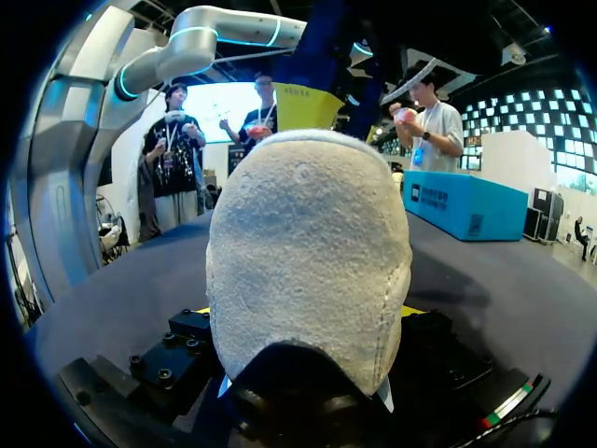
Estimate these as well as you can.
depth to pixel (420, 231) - 39.2 cm
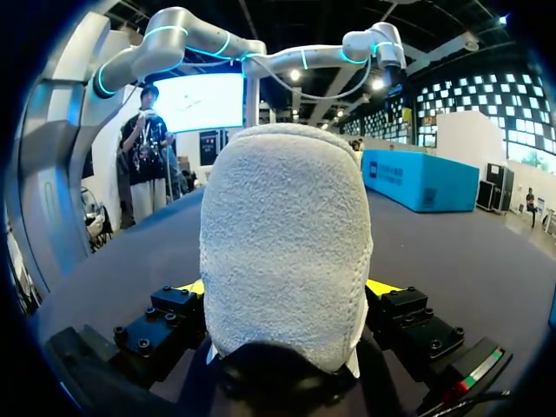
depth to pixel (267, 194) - 5.3 cm
